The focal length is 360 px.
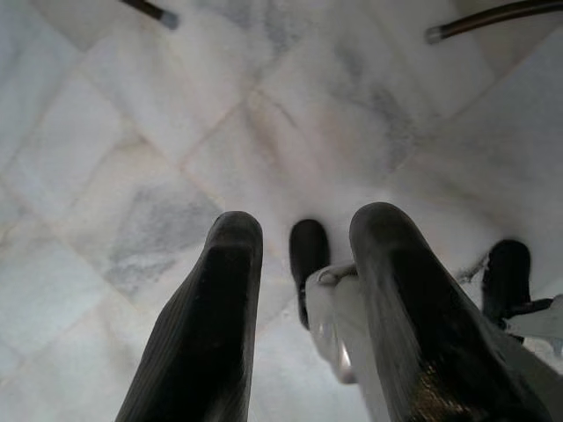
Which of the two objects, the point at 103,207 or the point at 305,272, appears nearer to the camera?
the point at 305,272

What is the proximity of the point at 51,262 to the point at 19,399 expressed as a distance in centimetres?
28.1

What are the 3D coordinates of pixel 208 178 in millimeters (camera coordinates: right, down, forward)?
(-133, -62, 660)

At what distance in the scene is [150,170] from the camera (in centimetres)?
66.8

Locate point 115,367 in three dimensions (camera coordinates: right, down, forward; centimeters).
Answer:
(-31.6, 29.8, 69.1)

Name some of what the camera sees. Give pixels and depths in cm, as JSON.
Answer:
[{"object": "floor", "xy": [132, 133], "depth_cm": 66.8}]

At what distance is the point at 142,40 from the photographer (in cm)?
66.0

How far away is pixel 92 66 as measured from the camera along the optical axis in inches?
26.33

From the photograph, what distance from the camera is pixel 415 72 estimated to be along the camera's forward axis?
63.0 centimetres

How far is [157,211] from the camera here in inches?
26.37

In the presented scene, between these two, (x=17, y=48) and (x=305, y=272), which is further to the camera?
(x=17, y=48)

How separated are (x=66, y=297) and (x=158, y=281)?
0.617ft

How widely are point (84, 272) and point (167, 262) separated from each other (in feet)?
0.547

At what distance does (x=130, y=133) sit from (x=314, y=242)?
39.4 cm

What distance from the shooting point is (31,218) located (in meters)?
0.693

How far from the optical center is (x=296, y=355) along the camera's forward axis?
660 millimetres

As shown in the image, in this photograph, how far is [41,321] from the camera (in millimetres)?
701
